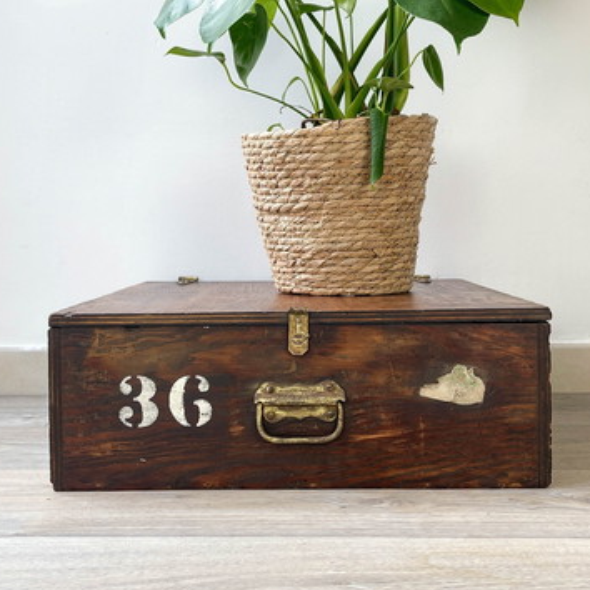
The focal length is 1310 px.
Operator: Compute the depth of the vintage wooden chest in camera coordinates. Report lengths in feet.
Robot: 4.5 feet
Operator: Estimate the real-world distance between the vintage wooden chest at pixel (300, 390) and the woven rope basket planter at pixel (340, 205). Report lengths in feet.
Robot: 0.8 feet
Operator: Edge to edge, how wide is the woven rope basket planter, in feet?
Robot: 0.7 feet
Operator: What's the biggest dimension of the vintage wooden chest, in feet?
Robot: 1.7 feet
Operator: Need depth of the woven rope basket planter from the camera. Report lengths in feet.
Robot: 5.0 feet
